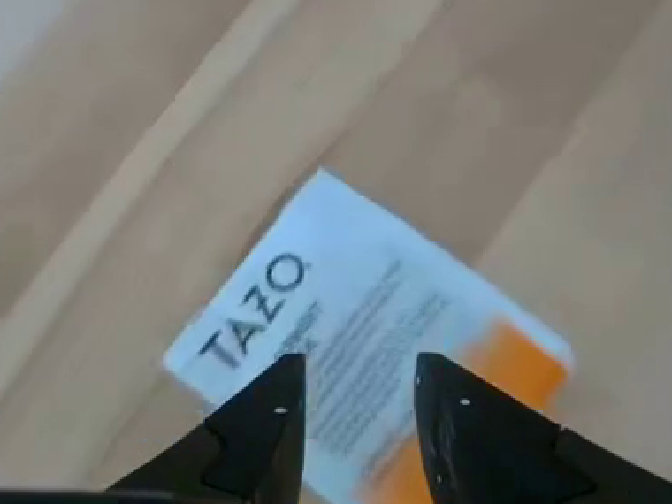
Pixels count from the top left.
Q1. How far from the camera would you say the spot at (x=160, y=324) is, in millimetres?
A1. 136

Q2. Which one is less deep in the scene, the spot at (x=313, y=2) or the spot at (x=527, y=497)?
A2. spot at (x=527, y=497)

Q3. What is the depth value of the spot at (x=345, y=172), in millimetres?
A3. 147

